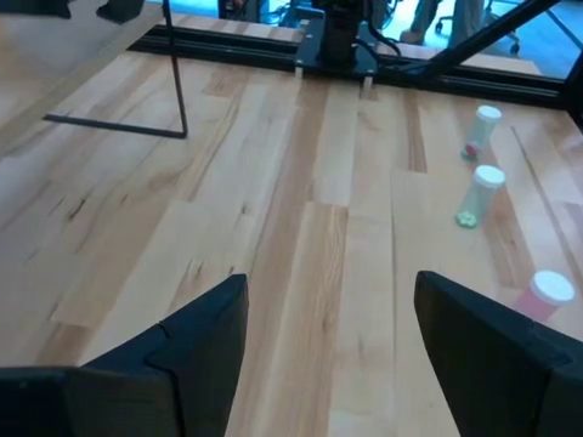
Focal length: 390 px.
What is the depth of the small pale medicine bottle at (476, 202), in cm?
37.9
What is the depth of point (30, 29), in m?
0.302
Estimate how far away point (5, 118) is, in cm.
21.6
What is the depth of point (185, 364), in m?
0.062
